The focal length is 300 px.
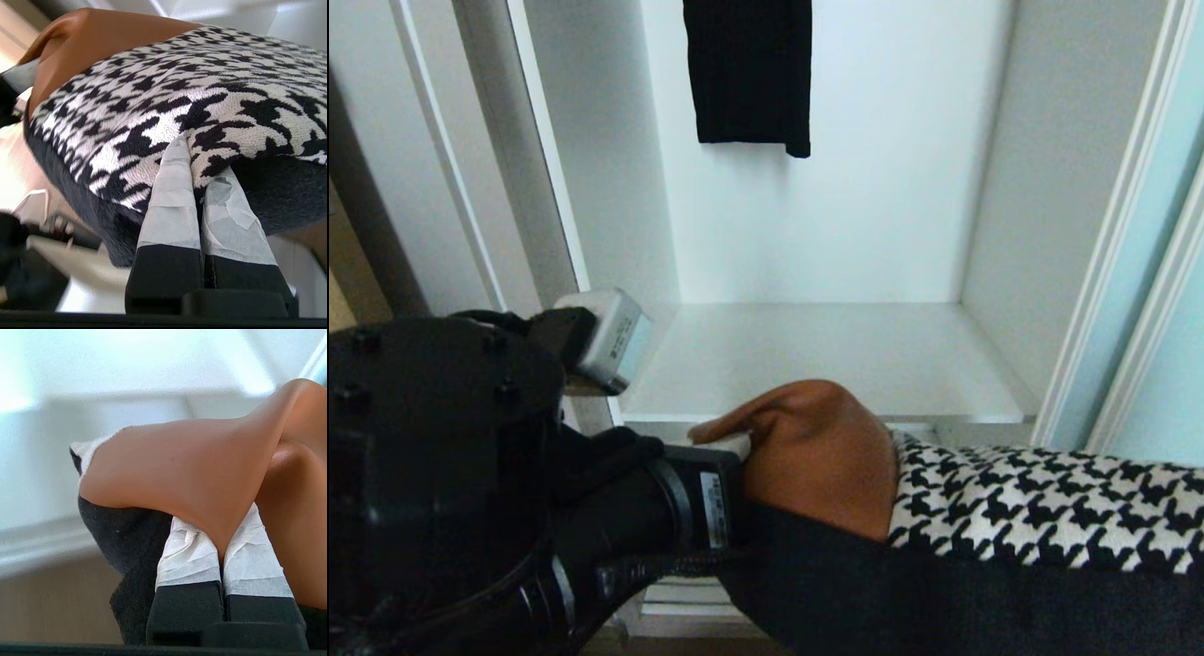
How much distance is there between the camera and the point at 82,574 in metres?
0.889

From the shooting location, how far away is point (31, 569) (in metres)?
0.867

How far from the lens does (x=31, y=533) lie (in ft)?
2.841

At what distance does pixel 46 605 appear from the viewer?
0.818 metres

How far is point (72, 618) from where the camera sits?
0.800 metres

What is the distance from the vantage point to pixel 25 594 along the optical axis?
2.734 ft

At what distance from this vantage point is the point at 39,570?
879 mm

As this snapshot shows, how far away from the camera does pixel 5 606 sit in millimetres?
807

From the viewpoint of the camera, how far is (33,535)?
0.862 m
